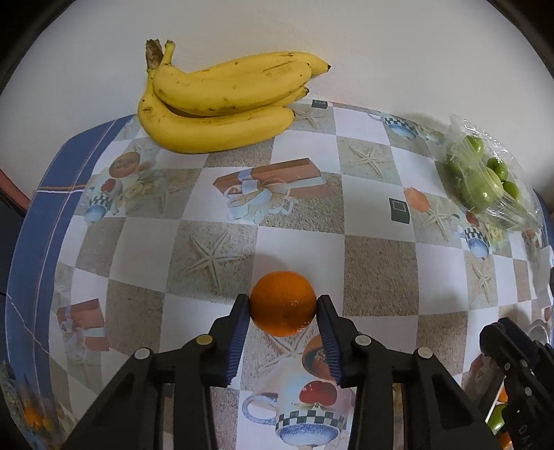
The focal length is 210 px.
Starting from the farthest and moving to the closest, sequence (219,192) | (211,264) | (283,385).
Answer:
(219,192), (211,264), (283,385)

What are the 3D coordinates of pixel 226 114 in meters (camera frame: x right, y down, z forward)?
(-0.052, -0.124, 0.172)

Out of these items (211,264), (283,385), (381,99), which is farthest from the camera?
(381,99)

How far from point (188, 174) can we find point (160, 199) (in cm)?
3.7

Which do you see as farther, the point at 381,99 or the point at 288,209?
the point at 381,99

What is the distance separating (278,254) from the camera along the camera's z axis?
156mm

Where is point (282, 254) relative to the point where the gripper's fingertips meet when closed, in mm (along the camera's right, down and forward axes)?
(1, -27, 26)

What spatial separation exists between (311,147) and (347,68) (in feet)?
0.43

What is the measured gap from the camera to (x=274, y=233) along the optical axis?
16.2 cm

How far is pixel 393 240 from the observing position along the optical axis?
161mm

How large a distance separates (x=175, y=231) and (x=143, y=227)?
37mm

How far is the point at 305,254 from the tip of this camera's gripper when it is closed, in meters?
0.04

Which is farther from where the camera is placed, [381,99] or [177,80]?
[381,99]

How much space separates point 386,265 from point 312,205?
0.253 feet

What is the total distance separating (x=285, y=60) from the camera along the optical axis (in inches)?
6.15

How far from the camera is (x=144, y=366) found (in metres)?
0.06

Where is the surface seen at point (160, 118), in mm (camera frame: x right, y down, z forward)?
(-123, -127, 164)

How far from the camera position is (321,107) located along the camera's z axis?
0.23m

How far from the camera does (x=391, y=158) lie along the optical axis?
0.20m

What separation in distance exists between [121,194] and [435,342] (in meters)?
0.34

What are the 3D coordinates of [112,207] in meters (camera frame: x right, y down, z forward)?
(-0.180, -0.039, 0.173)

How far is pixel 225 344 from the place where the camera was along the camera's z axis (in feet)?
0.25

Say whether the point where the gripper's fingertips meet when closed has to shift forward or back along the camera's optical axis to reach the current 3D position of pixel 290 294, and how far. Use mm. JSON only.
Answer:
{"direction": "back", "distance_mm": 20}

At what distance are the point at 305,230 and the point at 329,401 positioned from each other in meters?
0.13

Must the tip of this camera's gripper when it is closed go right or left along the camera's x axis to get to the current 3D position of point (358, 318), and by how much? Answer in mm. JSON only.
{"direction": "right", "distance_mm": 56}

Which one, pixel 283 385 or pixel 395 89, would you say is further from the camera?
pixel 395 89

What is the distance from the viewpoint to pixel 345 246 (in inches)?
6.25
